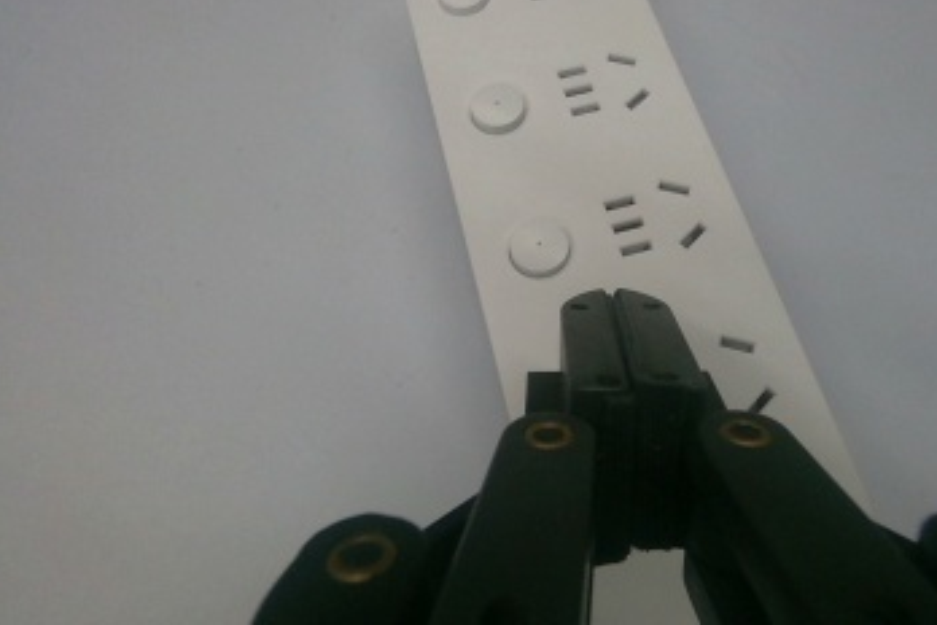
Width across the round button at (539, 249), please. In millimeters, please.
About 14 millimeters
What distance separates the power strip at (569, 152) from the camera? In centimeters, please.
About 14.9 centimeters
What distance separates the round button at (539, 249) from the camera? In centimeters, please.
About 13.8 centimeters
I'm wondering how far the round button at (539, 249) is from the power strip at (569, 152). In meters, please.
About 0.029 meters
